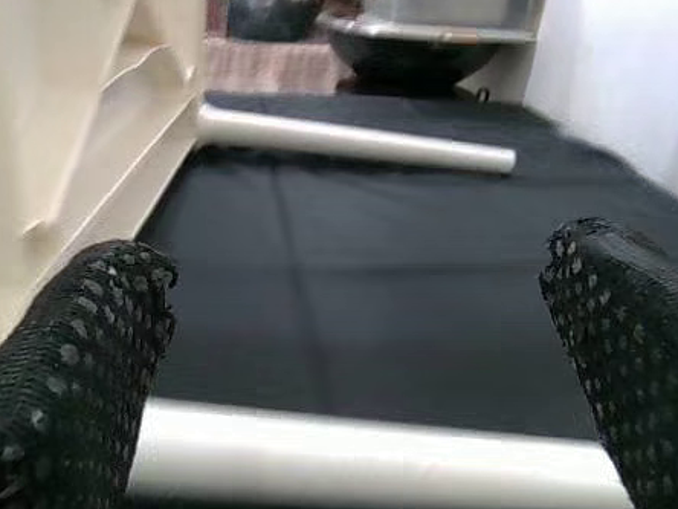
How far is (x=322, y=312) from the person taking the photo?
475 mm

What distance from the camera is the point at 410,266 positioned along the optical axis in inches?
21.78

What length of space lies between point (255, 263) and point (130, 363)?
44.8 centimetres

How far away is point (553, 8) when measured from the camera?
3.344 feet

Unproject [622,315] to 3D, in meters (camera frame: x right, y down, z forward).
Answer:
(0.035, 0.008, 0.080)

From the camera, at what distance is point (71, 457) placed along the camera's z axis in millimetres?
62

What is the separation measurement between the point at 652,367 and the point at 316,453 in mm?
223

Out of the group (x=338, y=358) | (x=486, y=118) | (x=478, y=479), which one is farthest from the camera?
(x=486, y=118)

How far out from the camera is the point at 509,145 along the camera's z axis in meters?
0.902

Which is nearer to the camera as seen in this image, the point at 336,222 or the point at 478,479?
the point at 478,479

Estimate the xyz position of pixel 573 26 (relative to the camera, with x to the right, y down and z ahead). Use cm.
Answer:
(36.0, -35.1, 96.0)

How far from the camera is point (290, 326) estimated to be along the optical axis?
1.482 feet

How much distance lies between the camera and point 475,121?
984mm

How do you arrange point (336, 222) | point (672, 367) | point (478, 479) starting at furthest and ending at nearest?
point (336, 222) → point (478, 479) → point (672, 367)

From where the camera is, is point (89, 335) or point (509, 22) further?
point (509, 22)

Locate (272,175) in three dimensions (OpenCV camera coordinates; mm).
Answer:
(-76, -91, 701)

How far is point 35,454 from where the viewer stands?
0.190ft

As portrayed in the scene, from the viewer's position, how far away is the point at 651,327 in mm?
74

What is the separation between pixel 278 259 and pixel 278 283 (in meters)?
0.040

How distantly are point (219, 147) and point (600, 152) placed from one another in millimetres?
538

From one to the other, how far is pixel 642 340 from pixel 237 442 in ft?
0.753

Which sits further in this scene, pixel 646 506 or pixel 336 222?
pixel 336 222

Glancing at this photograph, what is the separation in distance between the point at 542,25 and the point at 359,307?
0.778 metres
